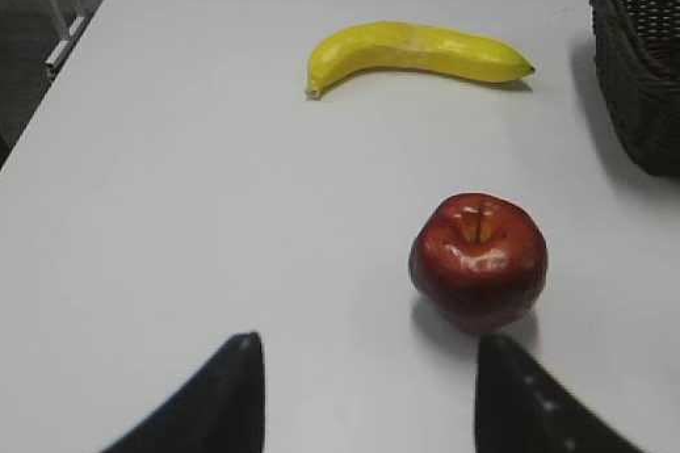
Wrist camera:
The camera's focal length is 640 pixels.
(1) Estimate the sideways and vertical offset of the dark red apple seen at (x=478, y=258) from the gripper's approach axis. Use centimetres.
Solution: Move 5.8 cm to the right and 6.4 cm down.
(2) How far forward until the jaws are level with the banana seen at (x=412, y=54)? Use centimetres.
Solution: Estimated 41.6 cm.
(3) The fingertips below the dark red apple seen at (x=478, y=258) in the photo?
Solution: Yes.
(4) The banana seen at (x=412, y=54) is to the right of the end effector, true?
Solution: yes
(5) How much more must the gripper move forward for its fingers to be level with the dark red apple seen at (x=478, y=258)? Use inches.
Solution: Roughly 7.6 in ahead of the tips.
